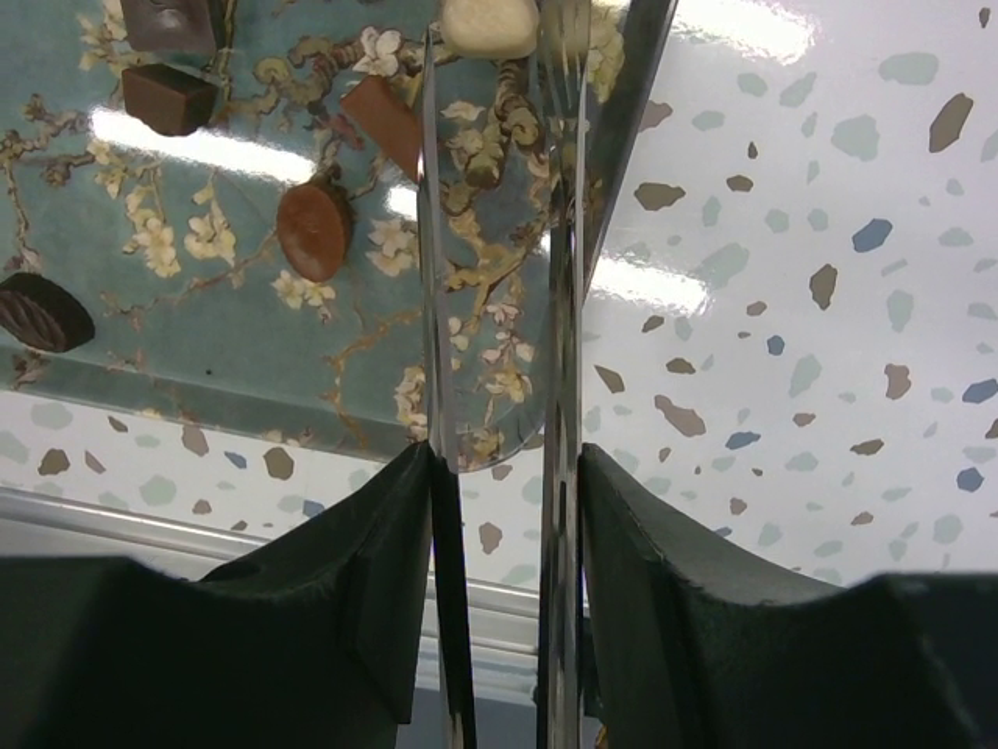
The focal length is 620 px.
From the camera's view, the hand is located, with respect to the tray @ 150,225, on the right.
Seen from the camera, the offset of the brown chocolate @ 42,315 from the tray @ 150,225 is 2 inches left, 1 inch down and 0 inches forward.
